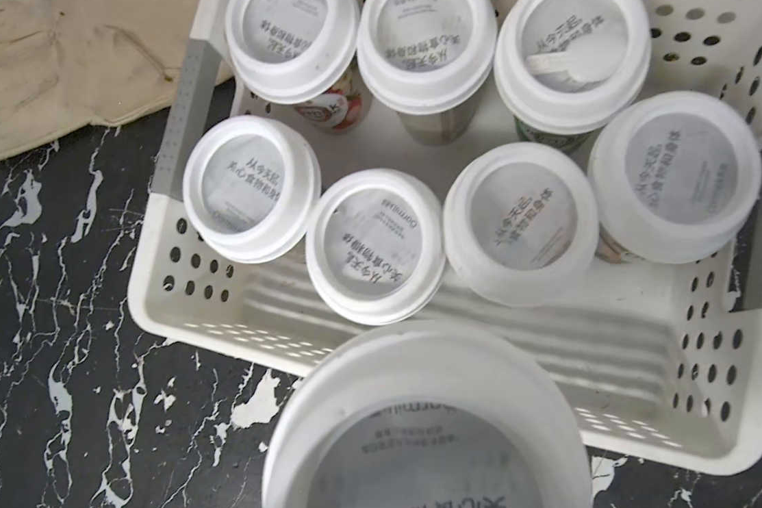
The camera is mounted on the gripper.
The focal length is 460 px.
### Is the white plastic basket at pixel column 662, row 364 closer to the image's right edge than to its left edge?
yes

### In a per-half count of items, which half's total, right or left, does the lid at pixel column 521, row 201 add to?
right

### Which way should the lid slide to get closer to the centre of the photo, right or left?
left

